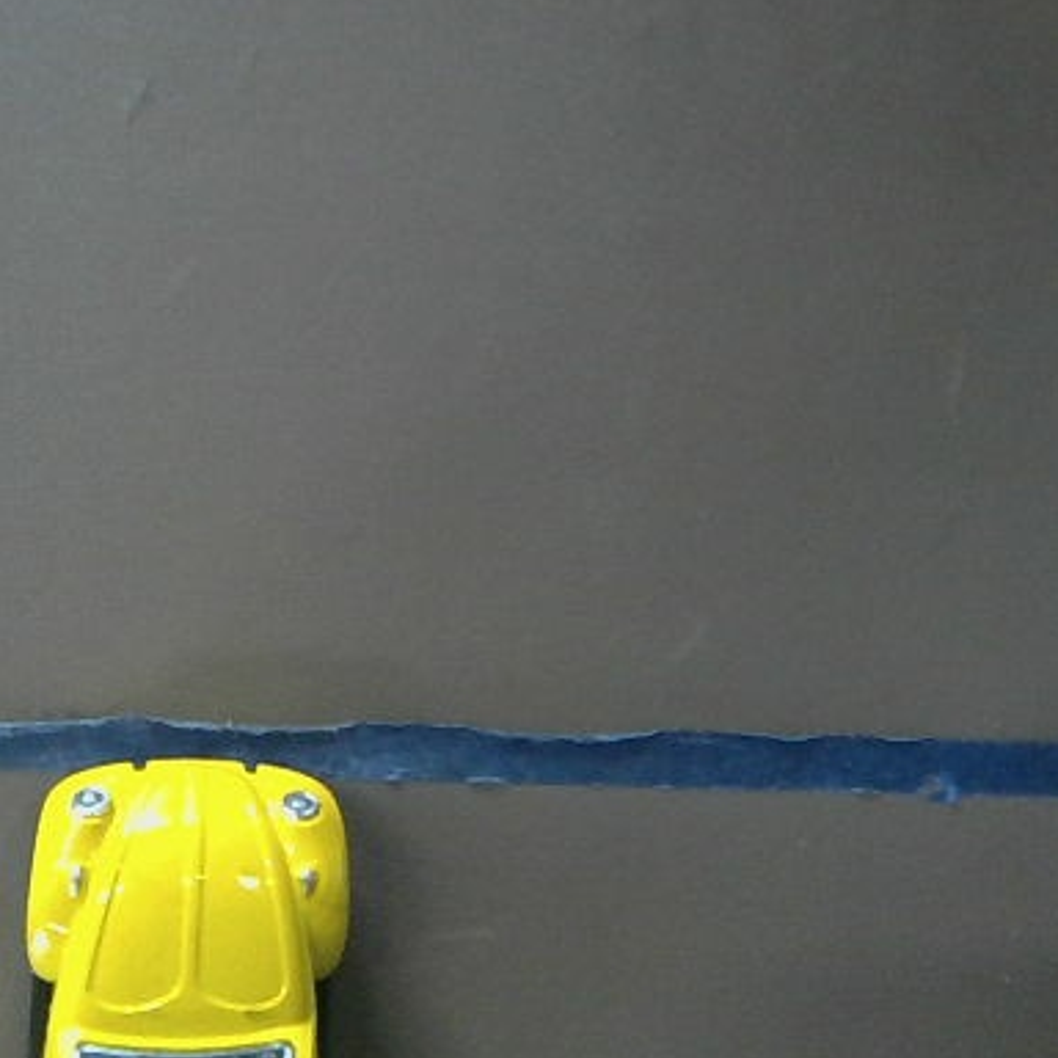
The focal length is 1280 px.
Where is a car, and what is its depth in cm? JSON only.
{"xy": [188, 899], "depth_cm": 18.4}
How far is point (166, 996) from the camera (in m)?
0.18
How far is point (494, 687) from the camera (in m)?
0.22
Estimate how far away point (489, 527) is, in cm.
22.0
